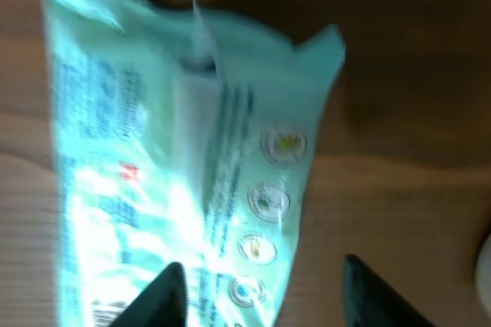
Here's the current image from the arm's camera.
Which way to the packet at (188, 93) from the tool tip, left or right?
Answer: Left.
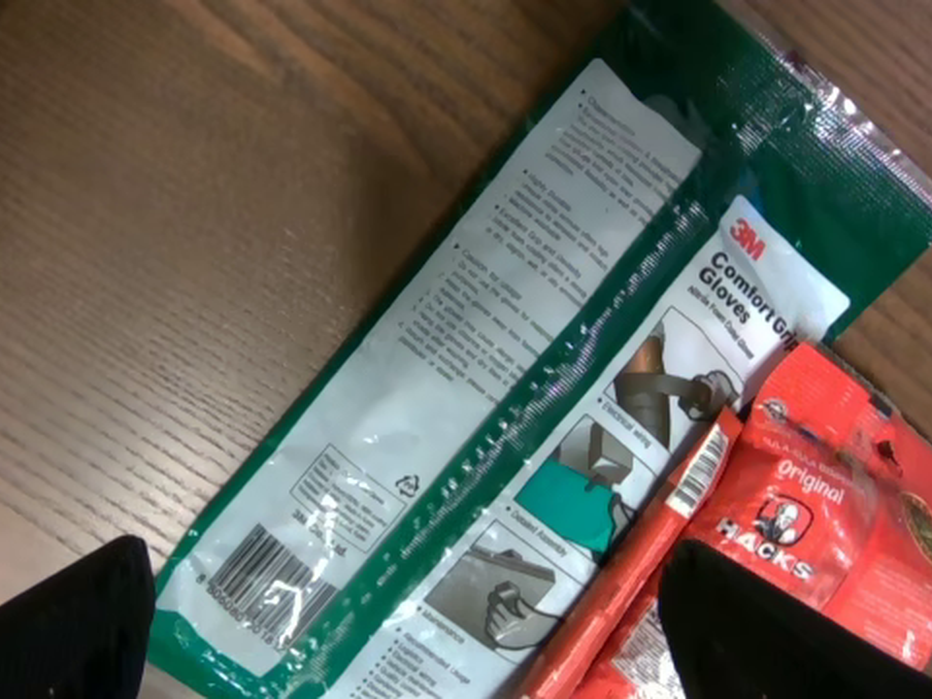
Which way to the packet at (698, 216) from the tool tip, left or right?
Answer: Right.
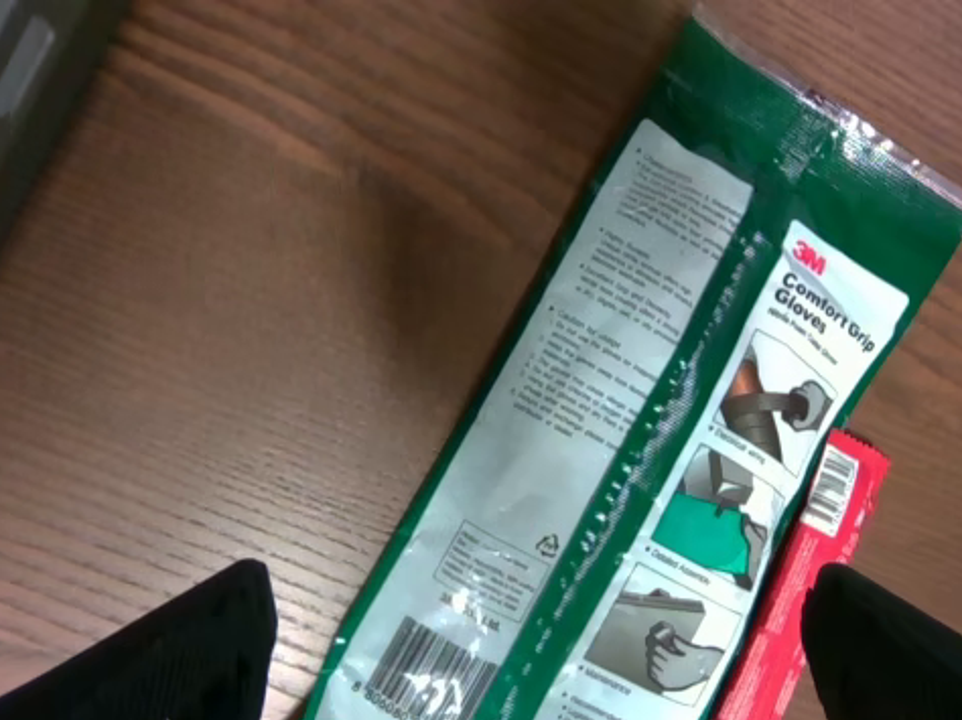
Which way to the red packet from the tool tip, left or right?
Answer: Right.
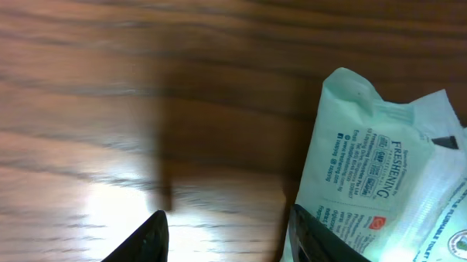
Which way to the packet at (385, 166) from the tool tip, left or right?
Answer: Right.
